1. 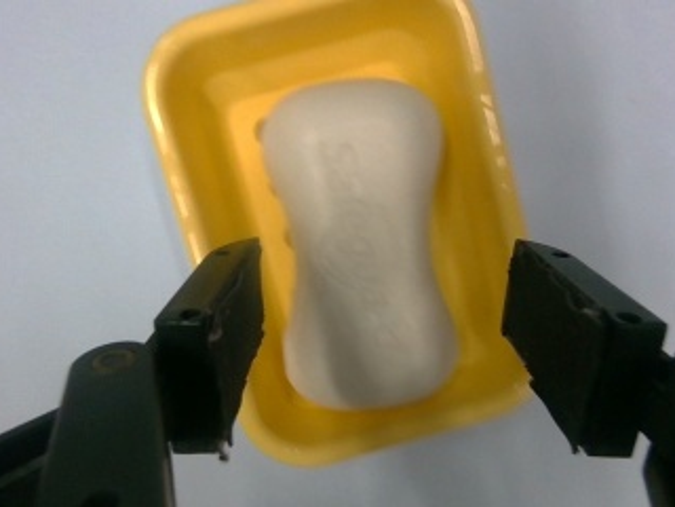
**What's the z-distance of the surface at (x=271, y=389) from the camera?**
Around 0.136 m.

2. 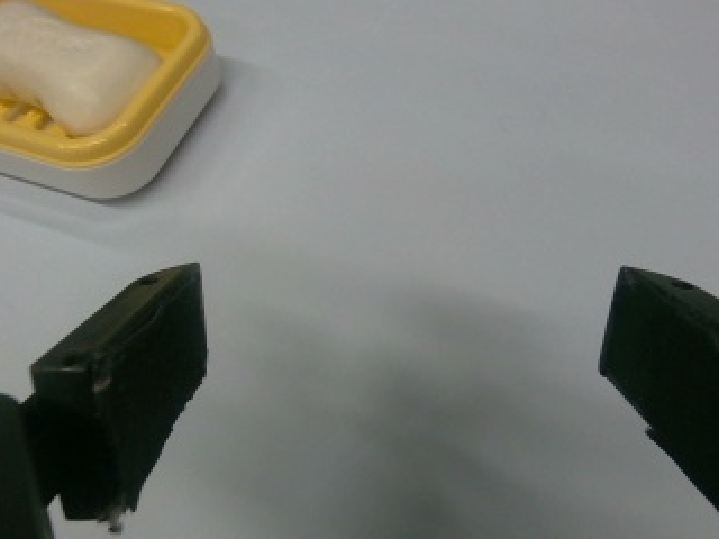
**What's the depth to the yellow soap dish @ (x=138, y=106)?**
Approximately 0.186 m.

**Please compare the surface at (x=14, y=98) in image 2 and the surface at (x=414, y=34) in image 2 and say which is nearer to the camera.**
Going with the surface at (x=14, y=98) in image 2.

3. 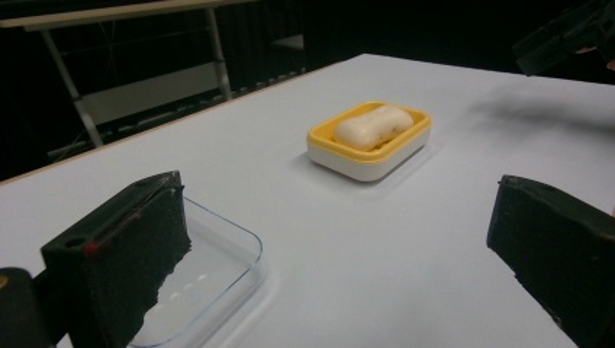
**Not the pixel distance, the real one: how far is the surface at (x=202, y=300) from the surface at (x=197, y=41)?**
Estimated: 2.118 m.

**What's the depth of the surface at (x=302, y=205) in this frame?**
Roughly 0.295 m from the viewpoint.

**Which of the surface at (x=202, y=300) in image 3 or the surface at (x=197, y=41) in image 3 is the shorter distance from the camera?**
The nearer one is the surface at (x=202, y=300) in image 3.

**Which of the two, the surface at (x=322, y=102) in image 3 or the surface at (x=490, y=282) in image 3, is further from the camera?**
The farther one is the surface at (x=322, y=102) in image 3.

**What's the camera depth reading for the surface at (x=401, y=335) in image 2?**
0.177 m from the camera.

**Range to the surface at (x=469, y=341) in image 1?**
The depth is 0.145 m.

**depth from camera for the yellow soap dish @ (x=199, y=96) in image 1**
Around 0.136 m.

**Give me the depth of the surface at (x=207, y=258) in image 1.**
Somewhere near 0.092 m.

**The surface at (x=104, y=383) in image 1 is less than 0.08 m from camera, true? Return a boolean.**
True

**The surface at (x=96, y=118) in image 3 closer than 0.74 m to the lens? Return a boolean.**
False

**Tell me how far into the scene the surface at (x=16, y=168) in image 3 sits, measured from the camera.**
The depth is 1.212 m.

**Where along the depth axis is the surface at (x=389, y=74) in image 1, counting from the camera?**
Around 0.144 m.

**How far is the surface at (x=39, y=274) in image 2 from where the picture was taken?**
I'd say 0.192 m.

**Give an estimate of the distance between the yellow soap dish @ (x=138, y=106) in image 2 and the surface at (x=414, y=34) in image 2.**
Just about 0.153 m.

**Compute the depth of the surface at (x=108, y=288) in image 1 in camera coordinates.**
The depth is 0.163 m.

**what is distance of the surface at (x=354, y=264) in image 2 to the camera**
Looks like 0.192 m.

